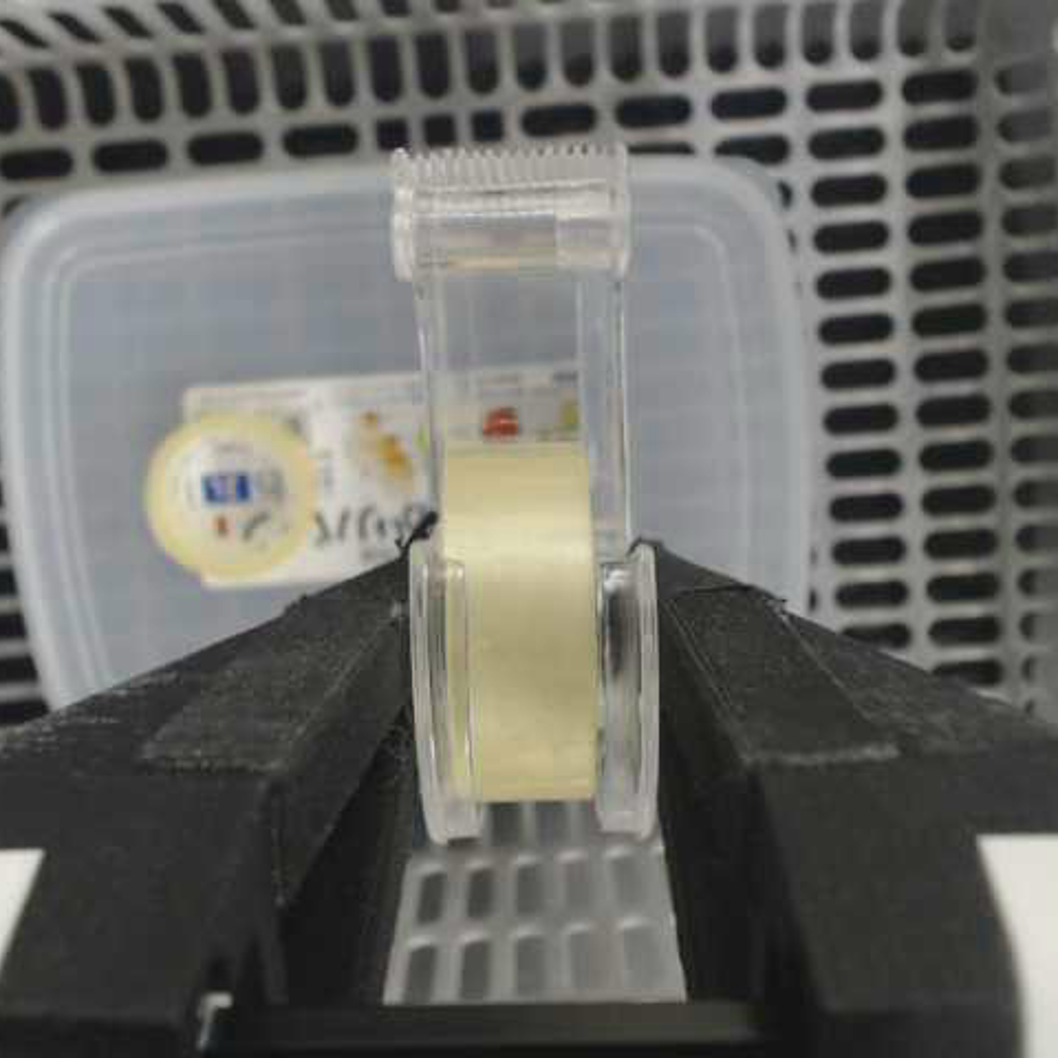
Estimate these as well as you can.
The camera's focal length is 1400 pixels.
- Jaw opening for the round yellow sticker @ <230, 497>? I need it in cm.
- 4.2 centimetres
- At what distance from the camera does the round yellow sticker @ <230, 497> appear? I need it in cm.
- 36.9 centimetres
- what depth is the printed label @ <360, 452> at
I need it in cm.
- 36.9 centimetres
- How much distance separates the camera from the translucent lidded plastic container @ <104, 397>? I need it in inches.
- 14.3 inches
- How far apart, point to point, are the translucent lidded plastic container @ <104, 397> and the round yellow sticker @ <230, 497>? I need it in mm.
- 41 millimetres
